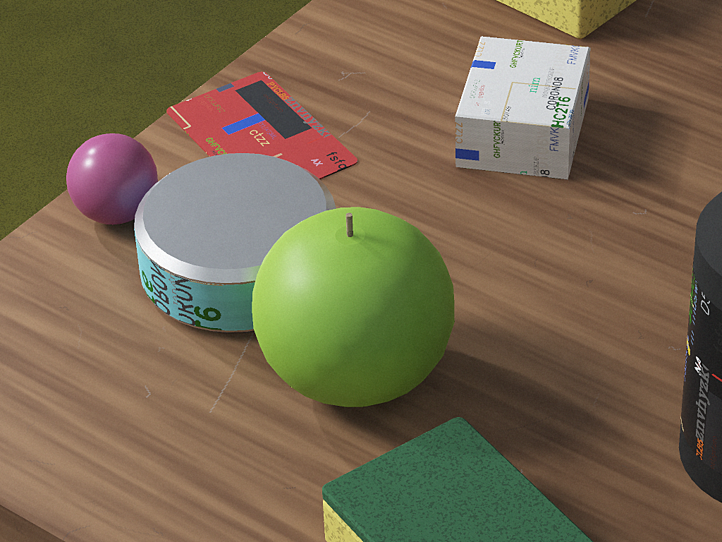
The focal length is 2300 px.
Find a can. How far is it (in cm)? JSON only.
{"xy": [219, 233], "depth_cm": 95.3}
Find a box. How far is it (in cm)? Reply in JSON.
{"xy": [522, 107], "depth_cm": 102.0}
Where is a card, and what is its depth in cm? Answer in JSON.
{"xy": [261, 125], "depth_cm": 106.5}
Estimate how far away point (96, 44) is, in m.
2.454
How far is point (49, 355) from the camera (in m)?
0.952
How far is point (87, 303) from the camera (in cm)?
97.6
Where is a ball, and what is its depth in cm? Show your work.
Position in the image: (110, 178)
Edges: (85, 215), (133, 139)
Apparent span = √((133 − 85)² + (215 − 139)²) = 90 px
Physical span ≈ 3.9 cm
Depth = focal length × physical span / apparent span = 2300 × 3.9 / 90 = 99.7 cm
